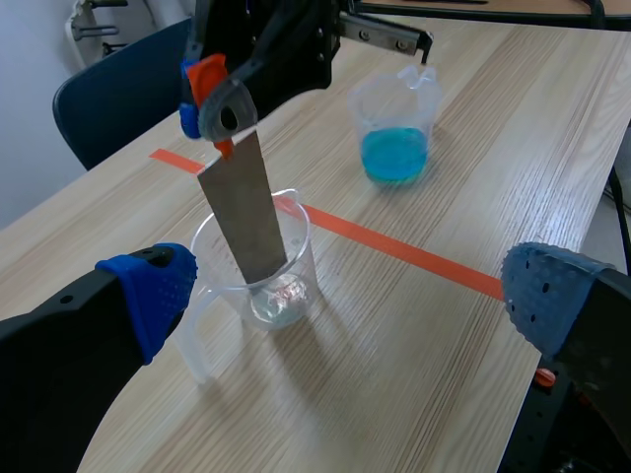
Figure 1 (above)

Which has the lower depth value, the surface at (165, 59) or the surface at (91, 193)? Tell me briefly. Going with the surface at (91, 193).
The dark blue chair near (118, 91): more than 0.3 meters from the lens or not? yes
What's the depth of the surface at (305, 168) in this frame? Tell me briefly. 0.479 meters, roughly.
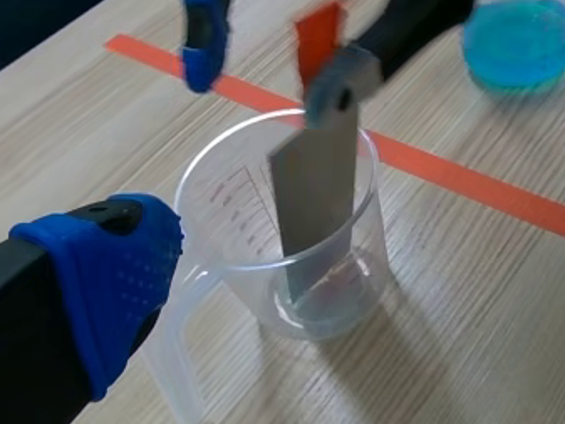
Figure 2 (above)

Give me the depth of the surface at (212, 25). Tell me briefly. That's 0.220 meters.
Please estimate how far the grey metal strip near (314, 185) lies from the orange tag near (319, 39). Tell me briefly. About 0.069 meters, straight-line.
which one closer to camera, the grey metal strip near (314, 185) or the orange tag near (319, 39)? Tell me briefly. The orange tag is in front.
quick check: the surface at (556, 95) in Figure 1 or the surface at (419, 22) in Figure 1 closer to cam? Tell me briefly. The closer one is the surface at (556, 95) in Figure 1.
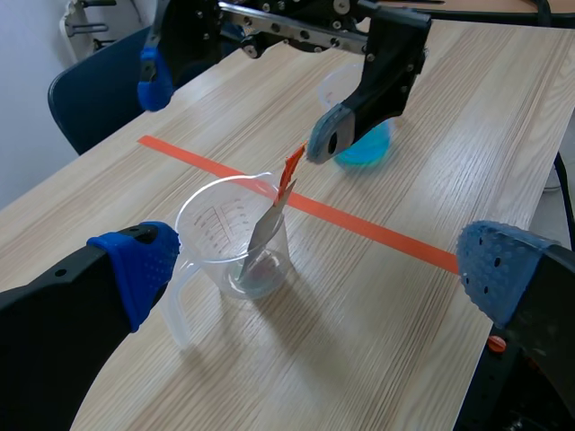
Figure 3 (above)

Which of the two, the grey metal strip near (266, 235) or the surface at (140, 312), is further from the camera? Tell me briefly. Looks like the grey metal strip near (266, 235).
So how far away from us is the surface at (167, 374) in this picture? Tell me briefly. Depth: 0.304 meters.
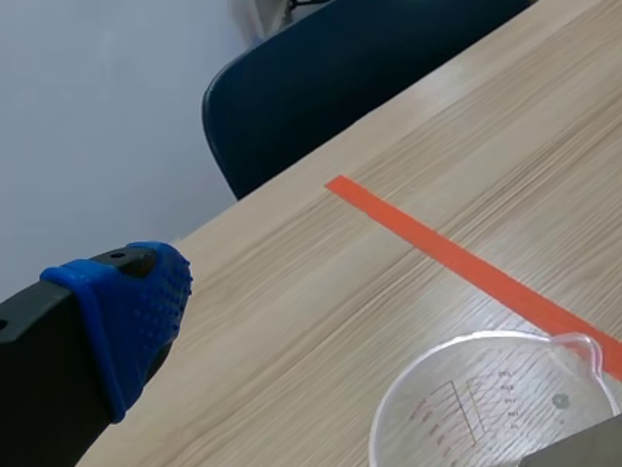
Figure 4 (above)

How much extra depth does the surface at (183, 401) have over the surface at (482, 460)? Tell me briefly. I'd say 0.126 meters.
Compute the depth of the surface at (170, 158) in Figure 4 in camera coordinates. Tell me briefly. Close to 2.121 meters.
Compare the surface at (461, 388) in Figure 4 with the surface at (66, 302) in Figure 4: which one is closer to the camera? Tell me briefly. The closer one is the surface at (66, 302) in Figure 4.
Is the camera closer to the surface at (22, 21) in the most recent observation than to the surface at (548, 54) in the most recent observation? no
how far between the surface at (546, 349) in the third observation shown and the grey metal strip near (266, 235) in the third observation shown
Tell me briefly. I get 0.207 meters.
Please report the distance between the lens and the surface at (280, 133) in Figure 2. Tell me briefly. Maybe 0.332 meters.
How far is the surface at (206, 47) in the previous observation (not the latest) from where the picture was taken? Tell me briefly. Depth: 0.244 meters.
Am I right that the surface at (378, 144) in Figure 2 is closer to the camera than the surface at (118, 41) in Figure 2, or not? yes
